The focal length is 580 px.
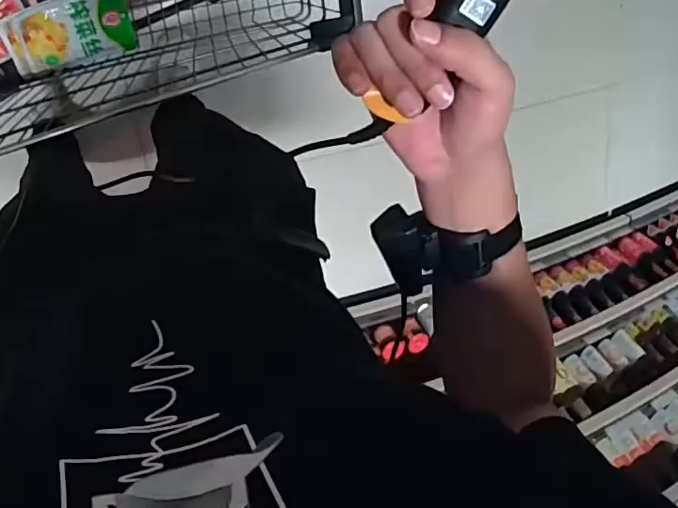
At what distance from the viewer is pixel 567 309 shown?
1798 mm

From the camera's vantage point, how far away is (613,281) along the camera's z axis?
74.08 inches

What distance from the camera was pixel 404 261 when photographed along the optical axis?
43.5cm

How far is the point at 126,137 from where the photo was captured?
4.274 ft

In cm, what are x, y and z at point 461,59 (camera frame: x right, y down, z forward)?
(7.4, -10.2, 30.6)

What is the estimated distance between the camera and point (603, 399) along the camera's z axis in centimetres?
153.3

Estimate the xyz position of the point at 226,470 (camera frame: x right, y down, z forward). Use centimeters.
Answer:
(-4.7, 10.7, 26.8)

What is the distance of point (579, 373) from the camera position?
5.098 ft

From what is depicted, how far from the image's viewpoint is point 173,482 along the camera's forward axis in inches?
10.38

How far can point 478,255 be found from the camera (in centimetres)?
41.2

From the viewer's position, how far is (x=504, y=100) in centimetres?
33.5
